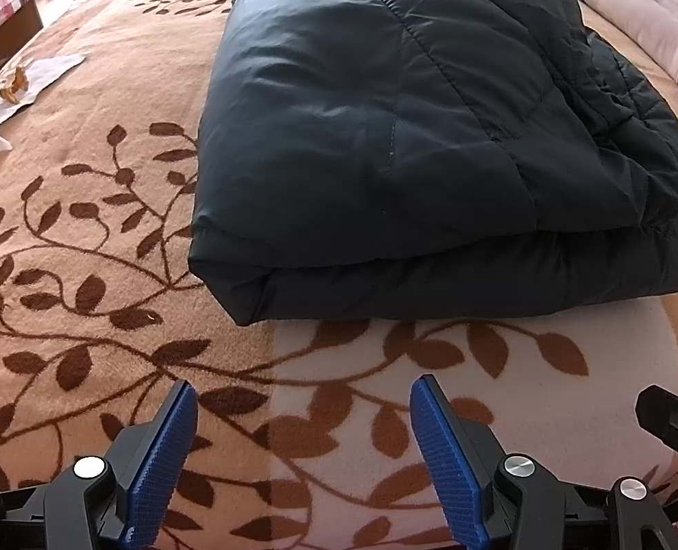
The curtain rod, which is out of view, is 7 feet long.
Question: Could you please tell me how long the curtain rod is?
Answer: The curtain rod is 7 feet long.

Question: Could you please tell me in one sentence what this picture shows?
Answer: A dark, folded, quilted item lies on a brown and beige leaf-patterned blanket, with a gripper's fingers in the foreground.

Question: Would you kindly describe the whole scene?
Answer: A dark, puffy quilted item is folded on a soft blanket decorated with brown vines and leaves. Two gripper fingers reach in from the bottom edge, and a white, paper-like sheet with something brownish on it lies at the upper left.

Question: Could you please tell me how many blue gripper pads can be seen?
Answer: Two blue pads

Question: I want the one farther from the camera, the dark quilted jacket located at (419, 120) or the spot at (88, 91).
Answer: The spot at (88, 91)

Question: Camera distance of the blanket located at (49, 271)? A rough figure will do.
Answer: 0.22 m

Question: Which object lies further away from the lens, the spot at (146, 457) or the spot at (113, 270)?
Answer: The spot at (113, 270)

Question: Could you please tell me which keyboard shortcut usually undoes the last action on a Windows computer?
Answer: Ctrl+Z

